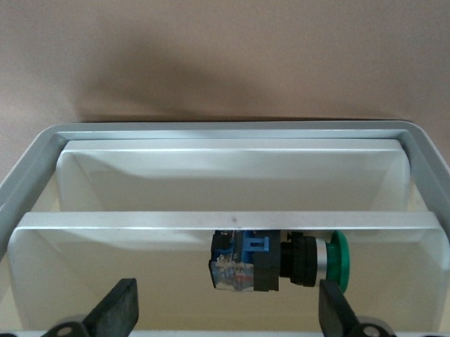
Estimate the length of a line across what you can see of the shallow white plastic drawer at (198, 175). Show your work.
Physical span ≈ 25.5 cm
Edge pixels: (56, 176), (409, 174)
Span in pixels = sqrt((409 - 56)^2 + (176 - 174)^2) = 353 px
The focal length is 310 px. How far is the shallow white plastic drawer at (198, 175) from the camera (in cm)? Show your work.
Depth = focal length * physical span / span in pixels = 310 * 25.5 / 353 = 22.4 cm
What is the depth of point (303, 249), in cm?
17.4
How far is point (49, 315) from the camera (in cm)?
20.4
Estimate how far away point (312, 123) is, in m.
0.23
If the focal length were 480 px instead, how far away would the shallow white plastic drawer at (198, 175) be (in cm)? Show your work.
Depth = focal length * physical span / span in pixels = 480 * 25.5 / 353 = 34.7 cm
